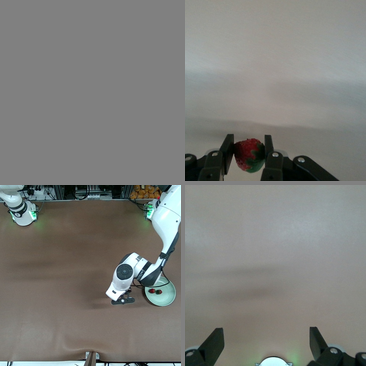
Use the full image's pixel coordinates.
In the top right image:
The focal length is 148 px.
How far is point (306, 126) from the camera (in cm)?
21.0
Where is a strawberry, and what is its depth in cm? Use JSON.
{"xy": [248, 155], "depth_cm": 13.7}
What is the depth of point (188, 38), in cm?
21.1
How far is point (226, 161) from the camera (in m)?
0.125
